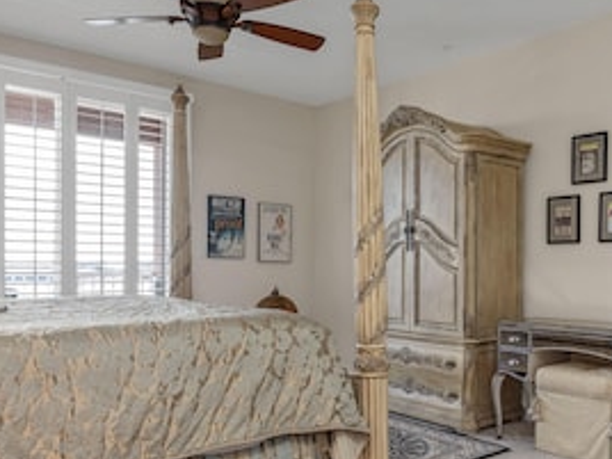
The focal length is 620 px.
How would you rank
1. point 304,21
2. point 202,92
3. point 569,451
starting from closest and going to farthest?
1. point 569,451
2. point 304,21
3. point 202,92

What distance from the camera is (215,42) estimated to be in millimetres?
3413

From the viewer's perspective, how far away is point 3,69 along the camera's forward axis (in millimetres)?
4794

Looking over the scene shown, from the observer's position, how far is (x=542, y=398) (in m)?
3.63

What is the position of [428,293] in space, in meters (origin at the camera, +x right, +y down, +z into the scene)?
(0.89, 0.47, 4.35)

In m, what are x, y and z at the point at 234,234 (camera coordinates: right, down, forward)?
(-0.61, 0.07, 5.80)

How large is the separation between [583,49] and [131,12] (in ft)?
9.80

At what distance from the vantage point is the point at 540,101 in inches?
172

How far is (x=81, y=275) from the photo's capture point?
5000 mm

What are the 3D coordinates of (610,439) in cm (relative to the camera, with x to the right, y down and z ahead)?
(175, 120, 326)

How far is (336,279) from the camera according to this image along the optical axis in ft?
19.9

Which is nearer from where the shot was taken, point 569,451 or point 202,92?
point 569,451

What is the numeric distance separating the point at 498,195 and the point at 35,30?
3429mm

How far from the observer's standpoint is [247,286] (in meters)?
5.89

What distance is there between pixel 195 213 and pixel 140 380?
3.43 meters

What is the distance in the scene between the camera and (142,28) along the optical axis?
15.2 ft

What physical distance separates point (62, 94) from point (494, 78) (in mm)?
3233

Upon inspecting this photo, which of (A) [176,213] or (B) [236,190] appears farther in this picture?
(B) [236,190]

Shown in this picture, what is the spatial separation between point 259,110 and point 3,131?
2156 millimetres

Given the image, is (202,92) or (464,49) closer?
(464,49)

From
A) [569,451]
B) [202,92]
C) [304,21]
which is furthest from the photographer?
[202,92]

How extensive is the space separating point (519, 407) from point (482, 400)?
0.30 metres

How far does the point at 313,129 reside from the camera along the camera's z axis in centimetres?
644
